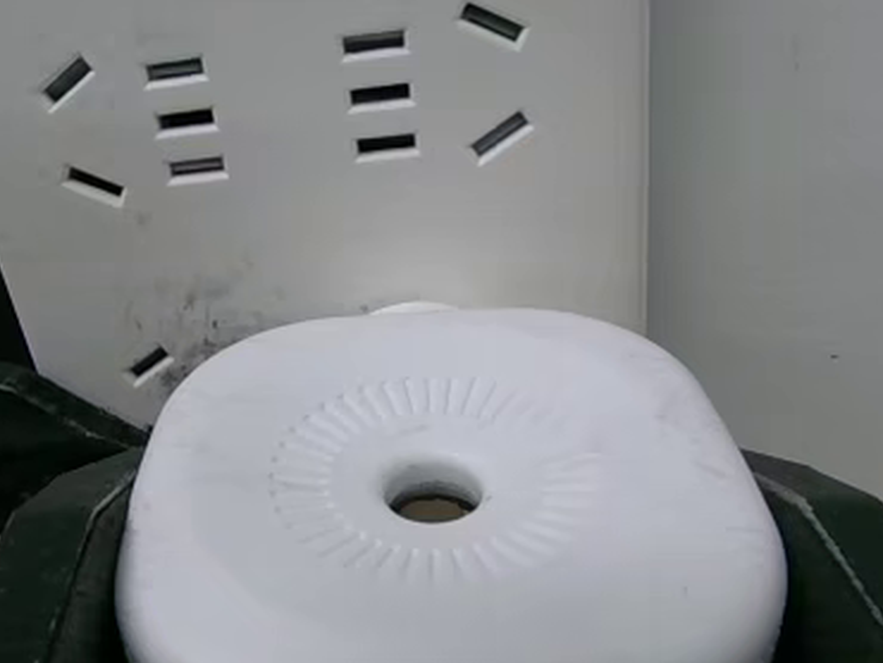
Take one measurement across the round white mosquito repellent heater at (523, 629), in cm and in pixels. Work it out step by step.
Real size ≈ 4.9 cm
Edge pixels: (122, 629), (776, 629)
Apparent size = 776 − 122 = 654 px
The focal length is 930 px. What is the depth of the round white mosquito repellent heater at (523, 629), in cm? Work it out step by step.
Distance from the camera = focal length × real size / apparent size = 930 × 4.9 / 654 = 7.0 cm
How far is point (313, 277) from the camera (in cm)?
11.4
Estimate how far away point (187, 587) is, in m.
0.072
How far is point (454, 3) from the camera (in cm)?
9.7
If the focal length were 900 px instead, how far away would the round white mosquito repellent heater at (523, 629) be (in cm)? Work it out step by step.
Distance from the camera = focal length × real size / apparent size = 900 × 4.9 / 654 = 6.7 cm
